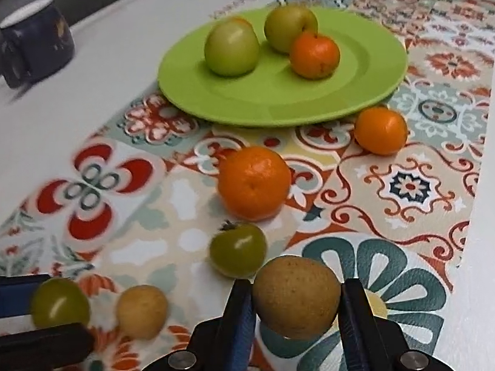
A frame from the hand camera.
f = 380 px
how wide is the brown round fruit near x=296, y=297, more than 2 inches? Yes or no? No
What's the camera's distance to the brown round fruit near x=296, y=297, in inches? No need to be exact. 4
